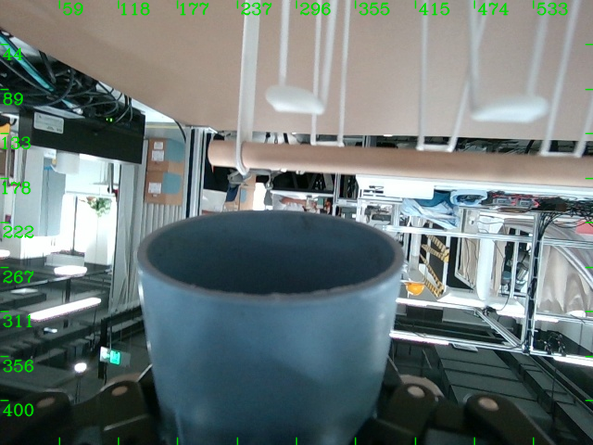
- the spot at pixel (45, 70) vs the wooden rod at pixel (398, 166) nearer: wooden rod at pixel (398, 166)
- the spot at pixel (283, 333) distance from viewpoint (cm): 7.7
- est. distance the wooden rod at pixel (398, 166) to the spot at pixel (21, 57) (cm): 58.2
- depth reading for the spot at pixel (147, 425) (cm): 8.6
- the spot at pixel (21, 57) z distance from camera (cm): 49.8
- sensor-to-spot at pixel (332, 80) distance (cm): 52.6
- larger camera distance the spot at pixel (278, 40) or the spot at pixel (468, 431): spot at pixel (278, 40)
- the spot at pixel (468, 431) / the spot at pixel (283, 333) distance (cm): 6.5
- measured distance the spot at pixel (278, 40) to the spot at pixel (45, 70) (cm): 38.6
